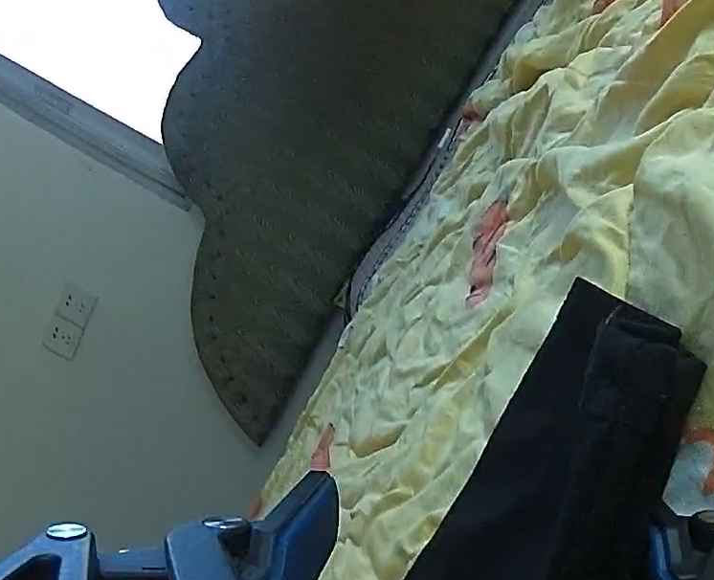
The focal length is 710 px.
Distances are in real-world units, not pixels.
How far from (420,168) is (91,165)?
764 mm

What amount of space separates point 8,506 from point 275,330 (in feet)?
2.96

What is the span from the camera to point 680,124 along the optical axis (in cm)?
21.7

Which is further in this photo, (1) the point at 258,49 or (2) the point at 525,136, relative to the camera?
(1) the point at 258,49

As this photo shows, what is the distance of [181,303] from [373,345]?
1065mm

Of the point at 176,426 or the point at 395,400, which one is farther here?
the point at 176,426

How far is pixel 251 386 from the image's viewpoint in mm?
1623

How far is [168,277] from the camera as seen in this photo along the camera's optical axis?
1.62 metres

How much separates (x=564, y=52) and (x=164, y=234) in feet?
4.08

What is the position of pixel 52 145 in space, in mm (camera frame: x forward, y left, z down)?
(1577, 733, -342)

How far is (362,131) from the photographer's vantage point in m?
1.51

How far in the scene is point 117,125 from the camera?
5.171ft

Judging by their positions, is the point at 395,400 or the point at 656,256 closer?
the point at 656,256

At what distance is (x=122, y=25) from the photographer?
154.4 centimetres

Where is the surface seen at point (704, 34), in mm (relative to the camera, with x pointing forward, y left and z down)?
(231, -125, -97)

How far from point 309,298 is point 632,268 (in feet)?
4.51

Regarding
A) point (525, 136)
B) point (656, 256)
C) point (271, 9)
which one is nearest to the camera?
point (656, 256)

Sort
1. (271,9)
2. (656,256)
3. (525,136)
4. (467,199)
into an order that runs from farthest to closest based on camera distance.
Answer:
(271,9) > (467,199) > (525,136) > (656,256)

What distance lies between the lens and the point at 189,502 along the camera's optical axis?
169.5cm

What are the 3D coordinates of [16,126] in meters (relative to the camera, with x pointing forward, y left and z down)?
(1.566, 0.833, -0.394)

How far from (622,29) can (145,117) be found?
1.35 m

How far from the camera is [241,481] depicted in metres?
1.68

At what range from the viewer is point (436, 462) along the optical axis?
1.077 feet
